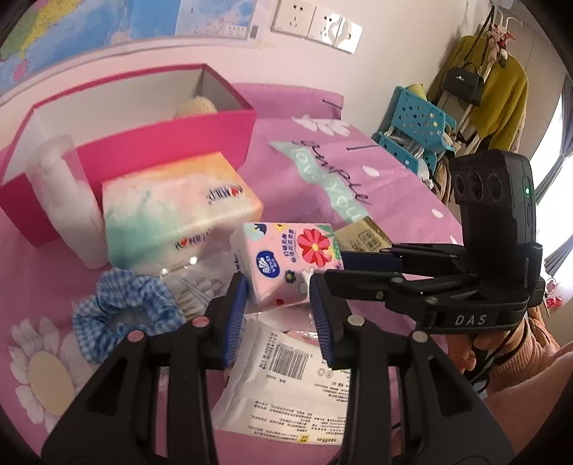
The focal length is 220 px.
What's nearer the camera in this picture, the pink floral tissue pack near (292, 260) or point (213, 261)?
The pink floral tissue pack near (292, 260).
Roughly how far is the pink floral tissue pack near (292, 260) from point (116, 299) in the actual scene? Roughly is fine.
5 inches.
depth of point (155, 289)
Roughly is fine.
5 inches.
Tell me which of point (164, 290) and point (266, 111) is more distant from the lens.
Point (266, 111).
